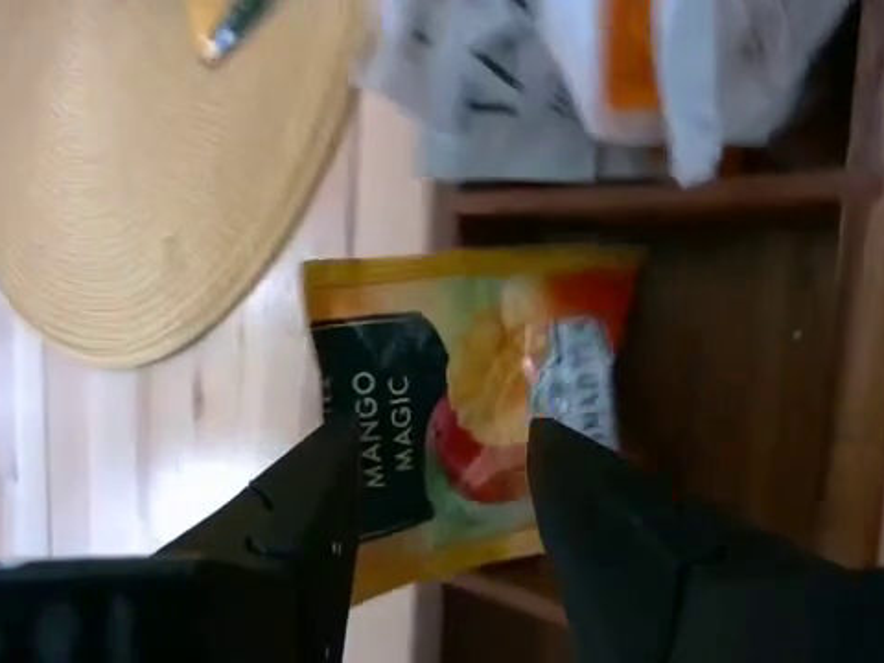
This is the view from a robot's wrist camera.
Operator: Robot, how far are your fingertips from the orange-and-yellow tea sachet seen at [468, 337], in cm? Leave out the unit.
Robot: 2.1
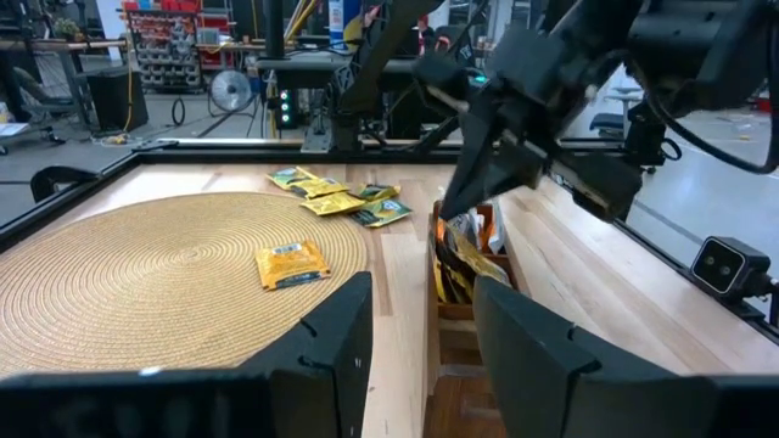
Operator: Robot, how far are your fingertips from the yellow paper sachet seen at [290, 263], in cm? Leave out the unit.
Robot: 29.1
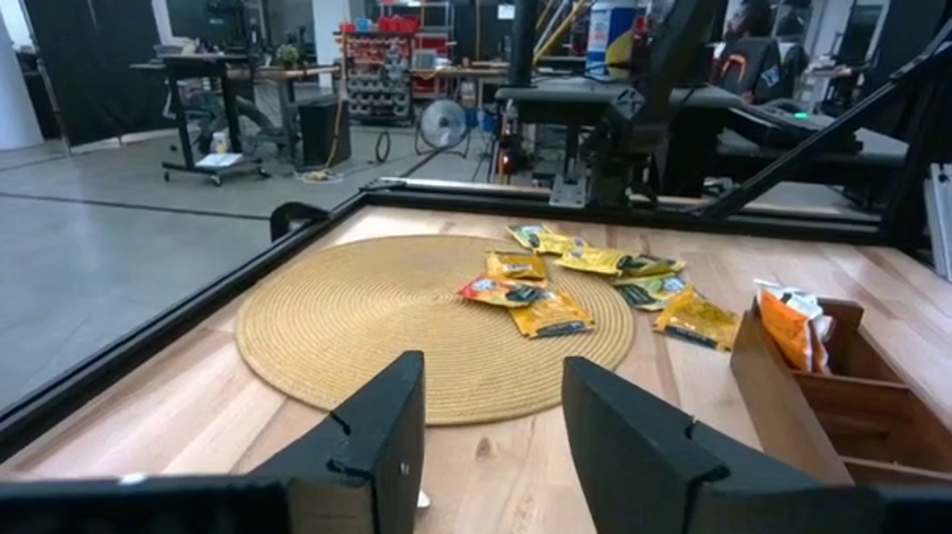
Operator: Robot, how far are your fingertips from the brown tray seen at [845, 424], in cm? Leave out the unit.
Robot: 31.7
